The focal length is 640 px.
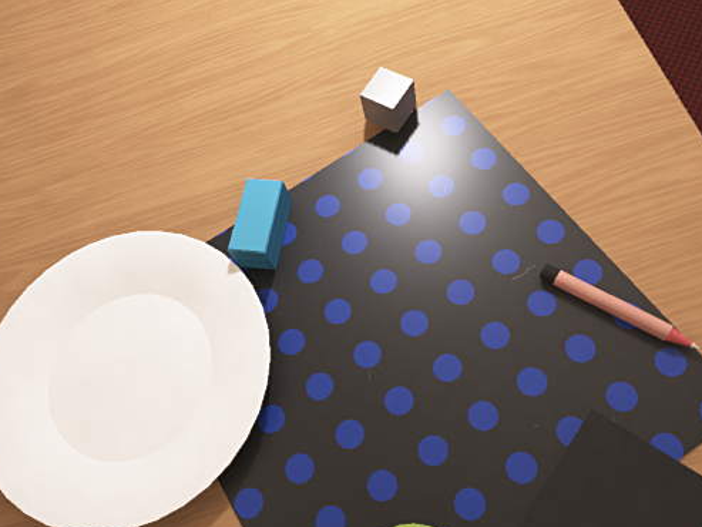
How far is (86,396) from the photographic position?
0.470m

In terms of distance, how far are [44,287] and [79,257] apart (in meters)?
0.034

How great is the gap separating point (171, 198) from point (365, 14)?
0.240 m

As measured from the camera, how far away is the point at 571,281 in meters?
0.437

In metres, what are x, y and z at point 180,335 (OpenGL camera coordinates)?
(-0.127, -0.054, -0.478)

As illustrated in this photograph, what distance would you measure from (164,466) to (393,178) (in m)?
0.271

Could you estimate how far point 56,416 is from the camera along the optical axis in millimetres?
467

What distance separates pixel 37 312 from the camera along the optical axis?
0.497m

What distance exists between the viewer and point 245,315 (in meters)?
0.464

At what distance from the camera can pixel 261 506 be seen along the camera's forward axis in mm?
419

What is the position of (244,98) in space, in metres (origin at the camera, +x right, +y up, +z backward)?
(-0.093, 0.143, -0.572)

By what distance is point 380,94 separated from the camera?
50.8cm

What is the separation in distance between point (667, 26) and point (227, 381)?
1.267m

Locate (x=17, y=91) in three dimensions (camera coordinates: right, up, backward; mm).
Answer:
(-315, 162, -622)

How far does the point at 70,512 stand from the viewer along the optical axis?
424mm

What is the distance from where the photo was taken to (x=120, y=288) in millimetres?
502
